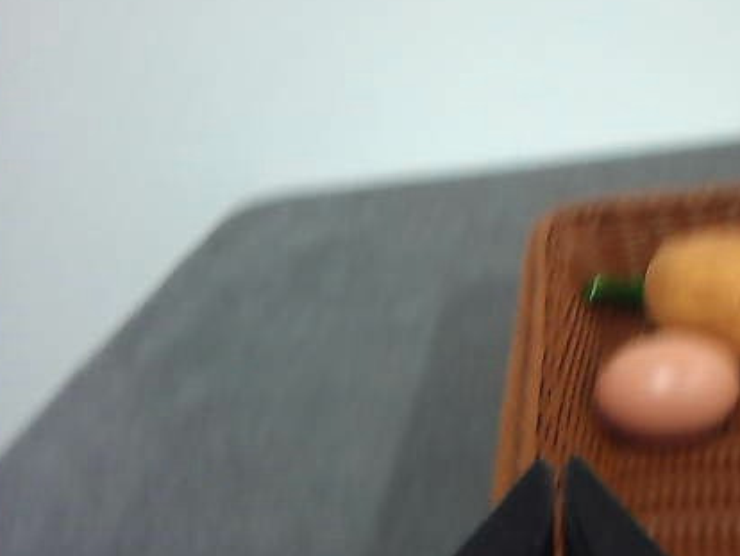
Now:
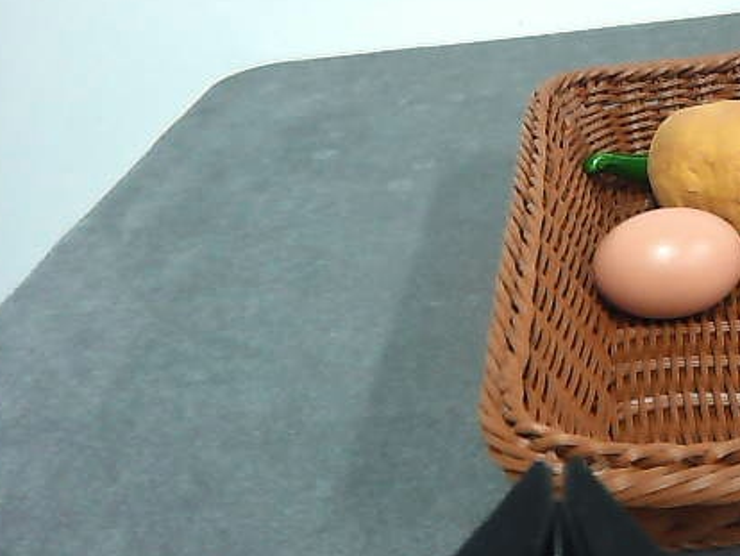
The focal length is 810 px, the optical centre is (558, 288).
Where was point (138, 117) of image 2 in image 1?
[153, 243]
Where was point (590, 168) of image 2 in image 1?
[590, 296]
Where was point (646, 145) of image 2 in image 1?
[641, 272]
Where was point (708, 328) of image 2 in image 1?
[708, 454]
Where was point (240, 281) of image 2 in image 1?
[251, 408]
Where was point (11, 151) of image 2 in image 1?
[27, 277]
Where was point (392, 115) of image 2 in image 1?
[399, 240]
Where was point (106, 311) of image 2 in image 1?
[119, 441]
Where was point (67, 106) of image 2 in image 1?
[84, 234]
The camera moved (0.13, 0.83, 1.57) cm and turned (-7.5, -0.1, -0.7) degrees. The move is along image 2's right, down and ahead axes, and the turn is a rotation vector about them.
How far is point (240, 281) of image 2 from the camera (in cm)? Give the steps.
Match in image 1: (251, 408)
Lens distortion: small
Without the rotation = (251, 408) rotated by (7.5, 0.1, 0.7) degrees = (255, 297)
Shift in y = 297 - 281 = 16 px
Pixels from centre = 297 - 288 = 9 px
Depth = (focal length × move down - pixels from centre × move ahead) / shift = (810 × 0.83 - 9 × 1.57) / 16 = (672.3 - 14.13) / 16 = 658.17 / 16 = 41.1 cm
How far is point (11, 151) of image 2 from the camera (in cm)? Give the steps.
Match in image 1: (27, 277)
Lens distortion: small
Without the rotation = (27, 277) rotated by (7.5, 0.1, 0.7) degrees = (24, 164)
Shift in x = 24 - 11 = 13 px
Pixels from centre = 24 - 558 = -534 px
Depth = (focal length × move right - pixels from centre × move ahead) / shift = (810 × 0.13 - (-534) × 1.57) / 13 = (105.3 - (-838.38)) / 13 = 943.68 / 13 = 72.6 cm
